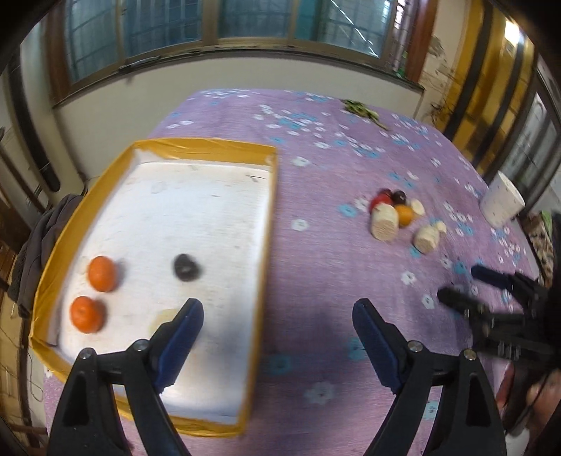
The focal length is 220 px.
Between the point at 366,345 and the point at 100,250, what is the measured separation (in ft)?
0.886

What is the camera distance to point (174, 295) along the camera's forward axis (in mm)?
179

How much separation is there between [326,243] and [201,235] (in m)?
0.135

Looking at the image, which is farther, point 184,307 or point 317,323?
point 317,323

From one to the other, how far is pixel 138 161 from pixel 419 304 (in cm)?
43.4

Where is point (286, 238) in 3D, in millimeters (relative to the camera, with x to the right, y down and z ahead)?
(11, -4, 233)

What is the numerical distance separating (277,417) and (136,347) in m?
0.130

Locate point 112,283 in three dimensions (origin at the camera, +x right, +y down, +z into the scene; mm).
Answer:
(-158, 40, 160)

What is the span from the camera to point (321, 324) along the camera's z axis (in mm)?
180

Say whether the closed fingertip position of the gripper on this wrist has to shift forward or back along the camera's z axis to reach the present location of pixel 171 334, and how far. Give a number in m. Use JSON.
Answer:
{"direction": "back", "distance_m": 0.054}

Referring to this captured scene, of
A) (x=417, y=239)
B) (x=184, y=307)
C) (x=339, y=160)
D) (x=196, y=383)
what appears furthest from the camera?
(x=339, y=160)

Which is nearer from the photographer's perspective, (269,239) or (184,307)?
(184,307)

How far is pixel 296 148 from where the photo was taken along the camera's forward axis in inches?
13.43

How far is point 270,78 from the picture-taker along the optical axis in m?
0.967

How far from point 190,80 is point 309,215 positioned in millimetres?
1250

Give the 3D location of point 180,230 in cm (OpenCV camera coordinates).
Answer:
(-10.7, -1.3, 22.1)

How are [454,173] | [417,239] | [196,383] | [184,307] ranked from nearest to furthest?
1. [184,307]
2. [196,383]
3. [417,239]
4. [454,173]

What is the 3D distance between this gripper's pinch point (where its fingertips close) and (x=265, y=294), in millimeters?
65

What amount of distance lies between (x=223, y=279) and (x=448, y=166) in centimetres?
58.8

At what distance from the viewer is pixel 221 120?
0.390 meters

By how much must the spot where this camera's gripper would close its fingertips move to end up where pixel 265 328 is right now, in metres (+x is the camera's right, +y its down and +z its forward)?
(-0.009, 0.040, 0.044)

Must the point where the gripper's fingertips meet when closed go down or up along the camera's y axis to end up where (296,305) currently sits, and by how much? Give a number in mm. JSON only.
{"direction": "down", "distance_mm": 23}

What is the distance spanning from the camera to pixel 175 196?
248 mm

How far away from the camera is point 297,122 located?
0.414 m

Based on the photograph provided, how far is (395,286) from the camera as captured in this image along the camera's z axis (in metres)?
0.206

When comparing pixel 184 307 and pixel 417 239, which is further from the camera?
pixel 417 239

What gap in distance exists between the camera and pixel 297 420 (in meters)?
0.128
